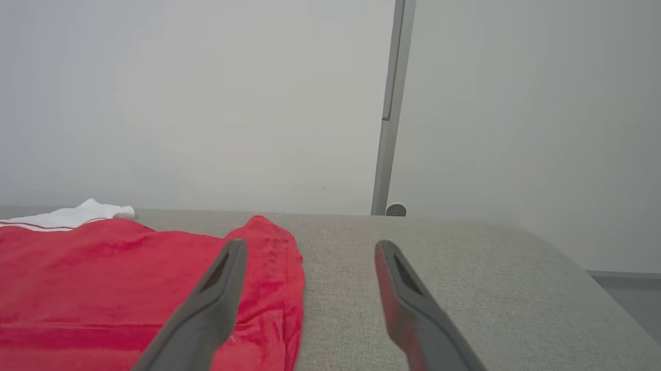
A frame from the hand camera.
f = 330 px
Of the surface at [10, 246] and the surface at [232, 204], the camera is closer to the surface at [10, 246].
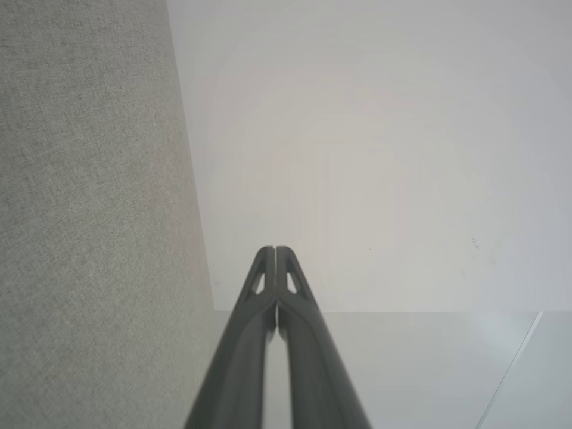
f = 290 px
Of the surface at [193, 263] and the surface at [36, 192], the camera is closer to the surface at [36, 192].
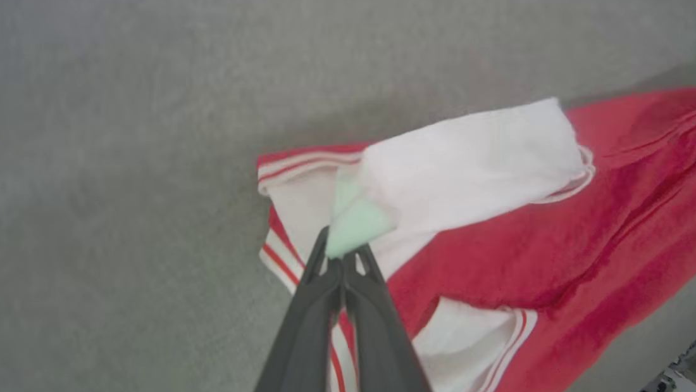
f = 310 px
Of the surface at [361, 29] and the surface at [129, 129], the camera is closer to the surface at [129, 129].
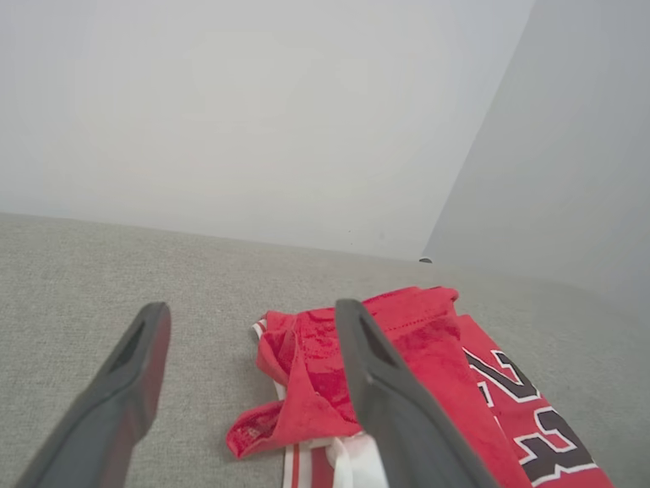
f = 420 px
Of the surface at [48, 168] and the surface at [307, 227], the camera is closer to the surface at [48, 168].
